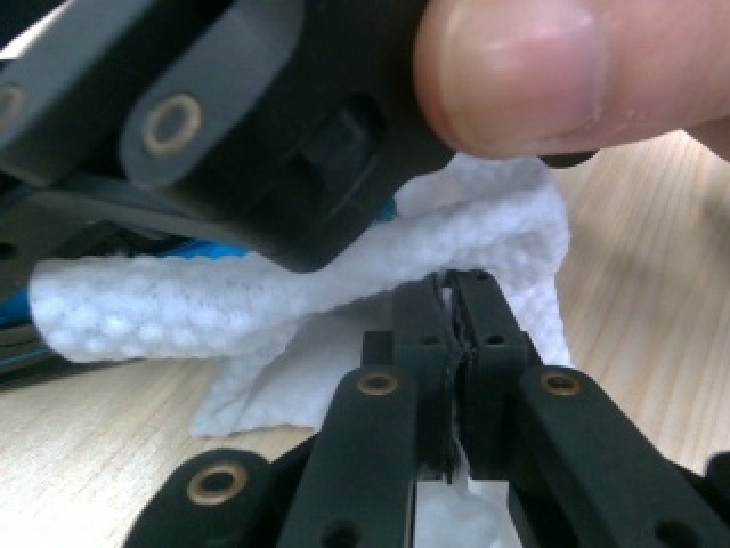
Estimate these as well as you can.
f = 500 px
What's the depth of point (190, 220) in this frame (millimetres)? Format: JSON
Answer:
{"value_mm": 37}
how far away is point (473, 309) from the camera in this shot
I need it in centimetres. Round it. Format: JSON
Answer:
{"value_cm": 8}
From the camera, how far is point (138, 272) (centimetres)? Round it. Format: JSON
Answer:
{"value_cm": 7}
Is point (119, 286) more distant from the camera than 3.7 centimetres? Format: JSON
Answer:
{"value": true}
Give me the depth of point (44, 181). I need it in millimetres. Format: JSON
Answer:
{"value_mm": 45}
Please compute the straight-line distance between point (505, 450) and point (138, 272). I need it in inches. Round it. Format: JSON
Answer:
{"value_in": 2}
